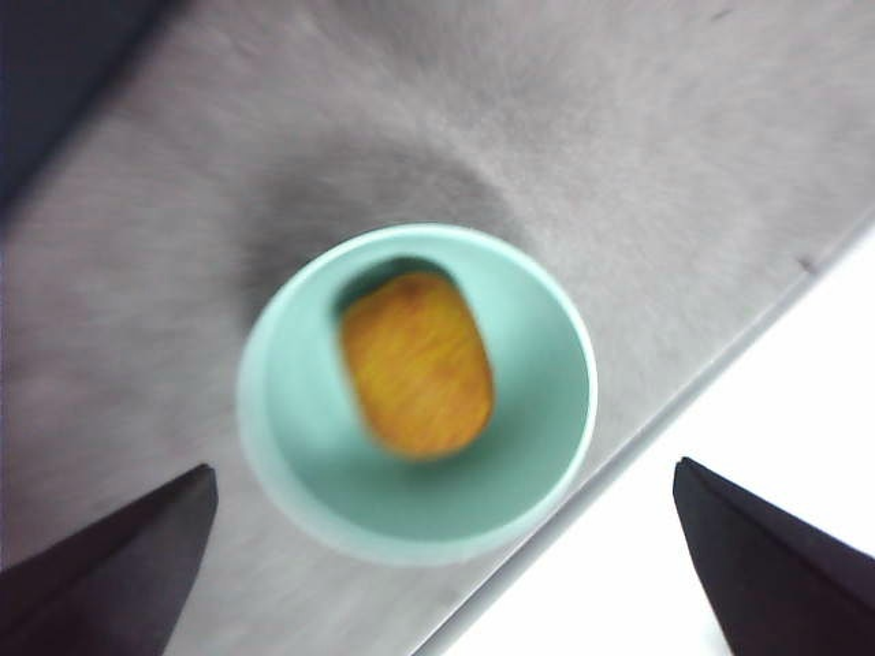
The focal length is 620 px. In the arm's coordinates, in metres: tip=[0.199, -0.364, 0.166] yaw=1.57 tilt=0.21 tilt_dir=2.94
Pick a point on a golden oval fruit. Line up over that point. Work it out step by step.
Golden oval fruit: pixel (416, 364)
Spot straight below the gripper: (439, 367)
Error right in the picture ≈ -0.009 m
Error up in the picture ≈ 0.002 m
Picture right, in the arm's axes = (cos(yaw), sin(yaw)) = (cos(1.57), sin(1.57)) = (0.001, 1.000)
Picture up, in the arm's axes = (-sin(yaw), cos(yaw)) = (-1.000, 0.001)
Move = error right · picture right + error up · picture up = -0.009 · (0.001, 1.000) + 0.002 · (-1.000, 0.001) = (-0.002, -0.009) m
Target = tip + move = (0.199, -0.364) + (-0.002, -0.009) = (0.197, -0.373) m
Distance to move = √((-0.002)² + (-0.009)²) = 0.009 m
Lined up before moving (within 0.02 m)? 0.009 < 0.02, so yes
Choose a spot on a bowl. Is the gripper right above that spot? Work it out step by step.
Bowl: pixel (548, 450)
Spot straight below the gripper: (439, 367)
Error right in the picture ≈ 0.041 m
Error up in the picture ≈ -0.033 m
Picture right, in the arm's axes = (cos(yaw), sin(yaw)) = (cos(1.57), sin(1.57)) = (0.001, 1.000)
Picture up, in the arm's axes = (-sin(yaw), cos(yaw)) = (-1.000, 0.001)
Move = error right · picture right + error up · picture up = 0.041 · (0.001, 1.000) + (-0.033) · (-1.000, 0.001) = (0.033, 0.041) m
Target = tip + move = (0.199, -0.364) + (0.033, 0.041) = (0.232, -0.323) m
Distance to move = √(0.033² + 0.041²) = 0.053 m
Lined up (within 0.02 m)? 0.053 ≥ 0.02, so no
